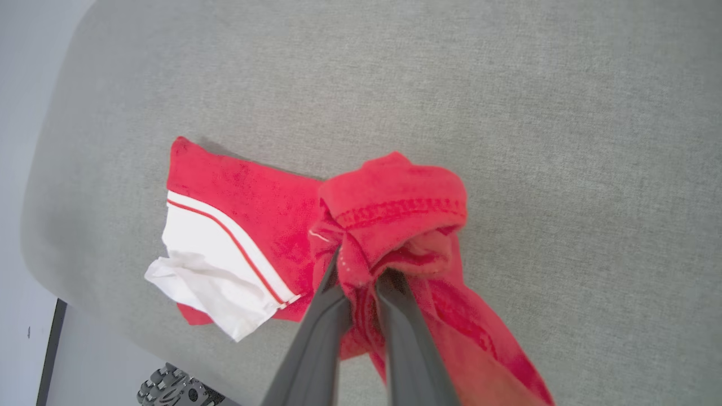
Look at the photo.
Of the white sleeve @ (214, 277) and the red cloth @ (395, 209), nearest the camera position is the red cloth.
Of the point at (235, 36) and the point at (292, 214), the one nearer the lens is the point at (292, 214).
In camera coordinates, the point at (417, 60) has a depth of 23 centimetres.
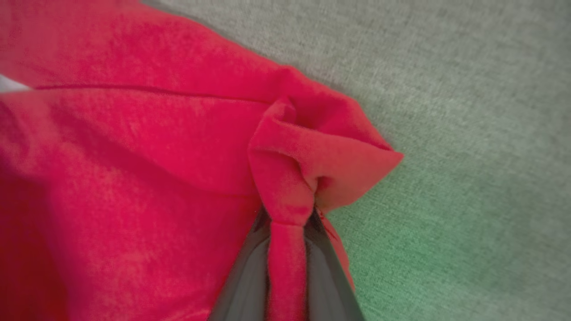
In camera coordinates, the point at (113, 59) has a depth of 10 centimetres.
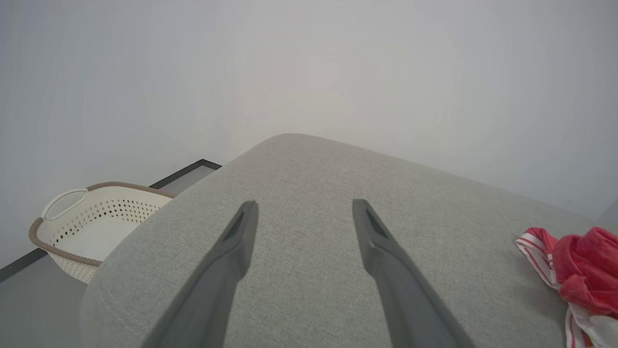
In camera coordinates, the point at (349, 148) has a depth of 49 centimetres.
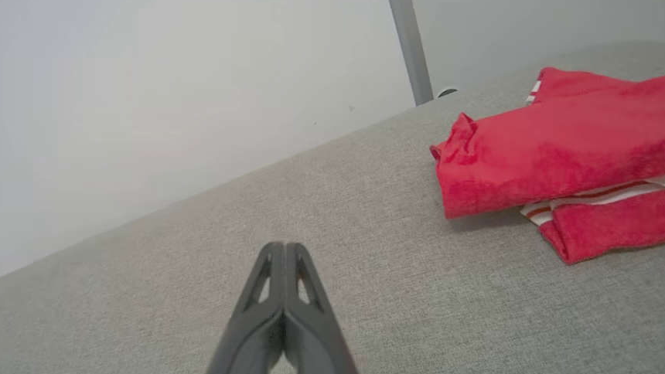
In camera coordinates, the point at (466, 247) has a depth of 25 centimetres.
